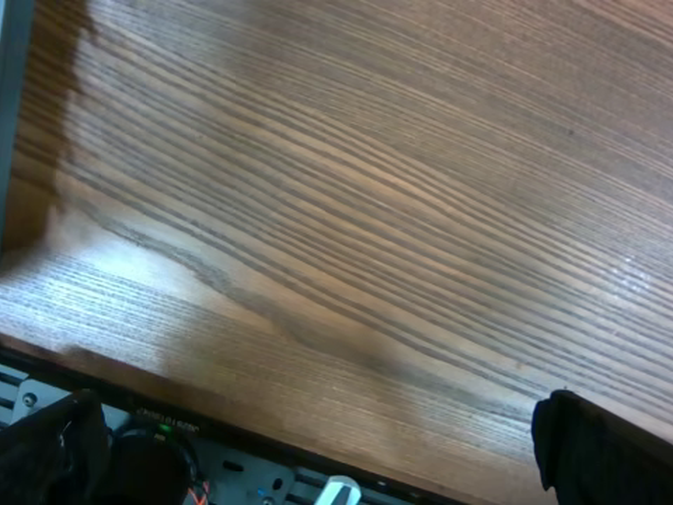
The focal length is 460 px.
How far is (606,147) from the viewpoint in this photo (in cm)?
29.5

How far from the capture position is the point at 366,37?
27.4 cm

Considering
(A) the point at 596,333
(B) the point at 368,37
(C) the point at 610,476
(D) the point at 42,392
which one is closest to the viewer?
(C) the point at 610,476

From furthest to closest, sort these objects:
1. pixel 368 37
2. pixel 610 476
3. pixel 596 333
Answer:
pixel 596 333
pixel 368 37
pixel 610 476

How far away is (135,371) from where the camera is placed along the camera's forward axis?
333 millimetres

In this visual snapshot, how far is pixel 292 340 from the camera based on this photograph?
32.8cm

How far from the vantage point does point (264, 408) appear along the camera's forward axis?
0.344 meters

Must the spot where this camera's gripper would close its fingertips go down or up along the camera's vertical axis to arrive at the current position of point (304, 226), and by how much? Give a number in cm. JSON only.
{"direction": "up", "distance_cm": 5.1}

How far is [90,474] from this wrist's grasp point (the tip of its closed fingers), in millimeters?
48

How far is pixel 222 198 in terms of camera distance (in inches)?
11.78

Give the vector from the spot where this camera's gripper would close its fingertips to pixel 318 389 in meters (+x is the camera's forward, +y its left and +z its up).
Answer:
(0.245, 0.010, -0.068)

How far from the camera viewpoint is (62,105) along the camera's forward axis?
0.921 feet

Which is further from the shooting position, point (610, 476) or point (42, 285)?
point (42, 285)

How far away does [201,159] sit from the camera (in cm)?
29.2

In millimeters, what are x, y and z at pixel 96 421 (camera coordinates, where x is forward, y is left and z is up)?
(92, 49, -35)

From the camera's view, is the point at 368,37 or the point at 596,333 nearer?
the point at 368,37

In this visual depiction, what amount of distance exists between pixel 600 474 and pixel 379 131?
24.1 cm

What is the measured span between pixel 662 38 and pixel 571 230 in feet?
0.414

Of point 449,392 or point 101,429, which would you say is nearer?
point 101,429

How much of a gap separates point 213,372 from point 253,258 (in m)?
0.094

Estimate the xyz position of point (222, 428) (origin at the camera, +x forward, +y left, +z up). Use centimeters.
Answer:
(34.0, 8.6, -13.2)

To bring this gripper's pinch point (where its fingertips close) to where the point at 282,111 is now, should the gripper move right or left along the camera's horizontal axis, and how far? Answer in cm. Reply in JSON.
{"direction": "left", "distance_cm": 3.1}

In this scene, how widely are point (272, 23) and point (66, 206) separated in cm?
18.0

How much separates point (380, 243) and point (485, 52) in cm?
13.5

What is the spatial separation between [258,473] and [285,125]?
0.785 ft

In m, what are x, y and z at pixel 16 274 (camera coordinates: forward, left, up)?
(0.311, 0.224, -0.015)

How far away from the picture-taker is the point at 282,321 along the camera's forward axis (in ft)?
1.064
